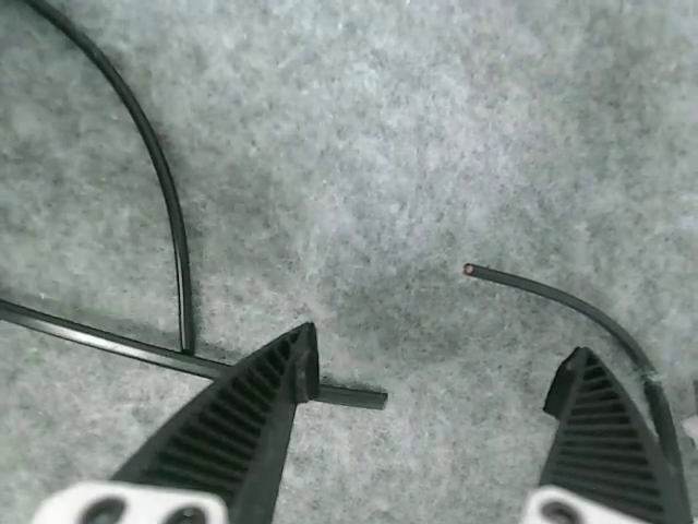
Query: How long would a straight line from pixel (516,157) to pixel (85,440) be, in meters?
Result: Looks like 0.150 meters.
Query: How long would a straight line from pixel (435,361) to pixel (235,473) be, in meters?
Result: Looks like 0.081 meters.
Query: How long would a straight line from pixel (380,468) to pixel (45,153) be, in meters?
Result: Looks like 0.132 meters.
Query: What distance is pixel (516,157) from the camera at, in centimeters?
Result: The depth is 14.5 centimeters.
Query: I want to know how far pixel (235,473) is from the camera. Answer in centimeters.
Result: That's 8.3 centimeters.
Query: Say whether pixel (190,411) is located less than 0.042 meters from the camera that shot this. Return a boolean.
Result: False
